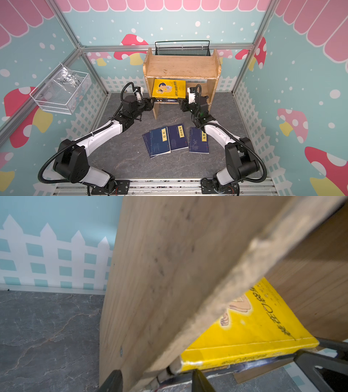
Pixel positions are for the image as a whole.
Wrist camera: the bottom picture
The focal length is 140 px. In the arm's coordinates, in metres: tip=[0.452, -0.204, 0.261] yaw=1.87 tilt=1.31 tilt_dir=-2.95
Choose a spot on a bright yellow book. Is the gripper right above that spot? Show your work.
Bright yellow book: pixel (246, 333)
Where the gripper would land: (155, 379)
Gap right in the image ≈ 0.077 m
Gap up in the image ≈ 0.036 m
Image right, in the arm's axes = (cos(yaw), sin(yaw)) = (cos(1.87), sin(1.87)) = (-0.295, 0.956)
Image up, in the arm's axes = (-sin(yaw), cos(yaw)) = (-0.956, -0.295)
Move = gap right · image right + gap up · image up = 0.077 · (-0.295, 0.956) + 0.036 · (-0.956, -0.295) = (-0.057, 0.063) m
Goal = tip + move = (0.452, -0.204) + (-0.057, 0.063) = (0.395, -0.141) m
Length of the move = √((-0.057)² + 0.063²) = 0.085 m
Lined up (within 0.02 m)? 0.085 ≥ 0.02, so no
